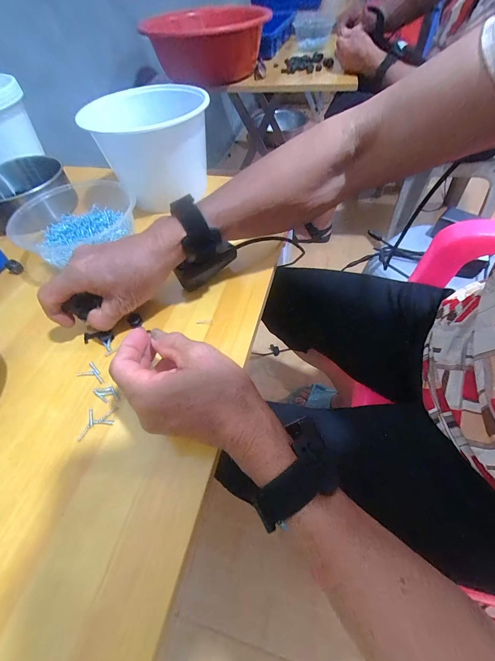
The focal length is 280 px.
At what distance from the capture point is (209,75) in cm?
79.1

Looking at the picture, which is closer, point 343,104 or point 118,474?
point 118,474

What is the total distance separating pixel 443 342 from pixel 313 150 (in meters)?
0.239

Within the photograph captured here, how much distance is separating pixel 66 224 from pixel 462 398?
19.94 inches

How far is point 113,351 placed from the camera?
0.931 feet

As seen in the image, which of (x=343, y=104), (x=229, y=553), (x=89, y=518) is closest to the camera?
(x=89, y=518)

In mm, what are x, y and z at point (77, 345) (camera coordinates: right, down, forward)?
(-176, 15, 294)

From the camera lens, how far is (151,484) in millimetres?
209

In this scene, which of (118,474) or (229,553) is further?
(229,553)

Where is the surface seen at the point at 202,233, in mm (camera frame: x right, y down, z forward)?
(-40, -86, 251)

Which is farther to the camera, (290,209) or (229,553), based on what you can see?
(229,553)

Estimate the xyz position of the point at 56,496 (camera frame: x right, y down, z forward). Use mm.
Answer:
(-141, 123, 210)

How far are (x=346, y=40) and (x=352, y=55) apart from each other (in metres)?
0.039

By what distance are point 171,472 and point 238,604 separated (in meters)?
0.533

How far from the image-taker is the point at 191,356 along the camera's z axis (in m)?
0.192

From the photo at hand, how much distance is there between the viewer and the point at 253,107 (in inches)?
60.62

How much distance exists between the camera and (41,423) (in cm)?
24.9

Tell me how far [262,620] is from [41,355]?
0.619 m

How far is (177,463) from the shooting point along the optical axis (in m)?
0.216

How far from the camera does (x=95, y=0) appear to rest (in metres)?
0.618

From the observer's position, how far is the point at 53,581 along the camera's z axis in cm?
18.1

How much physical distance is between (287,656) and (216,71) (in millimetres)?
1318

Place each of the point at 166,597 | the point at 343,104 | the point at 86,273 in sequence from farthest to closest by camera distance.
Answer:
the point at 343,104 > the point at 86,273 > the point at 166,597
